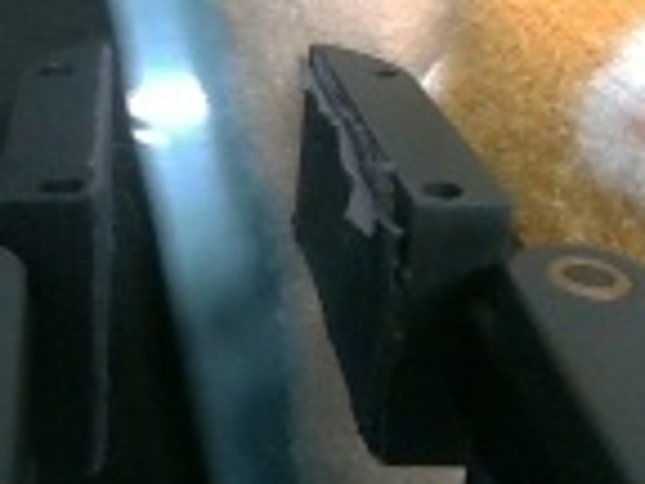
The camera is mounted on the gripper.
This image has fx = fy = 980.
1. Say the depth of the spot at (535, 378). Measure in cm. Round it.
Approximately 6 cm.
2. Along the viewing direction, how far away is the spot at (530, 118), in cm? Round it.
The spot at (530, 118) sits about 8 cm away.
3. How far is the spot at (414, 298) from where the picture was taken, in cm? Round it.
Its depth is about 7 cm.
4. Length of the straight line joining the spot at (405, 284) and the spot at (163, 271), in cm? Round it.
Estimated: 5 cm.
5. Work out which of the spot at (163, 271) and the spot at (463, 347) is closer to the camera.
The spot at (463, 347) is nearer the lens.
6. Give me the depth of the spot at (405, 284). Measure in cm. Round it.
The spot at (405, 284) sits about 7 cm away.
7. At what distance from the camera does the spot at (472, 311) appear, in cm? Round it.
Maybe 7 cm.
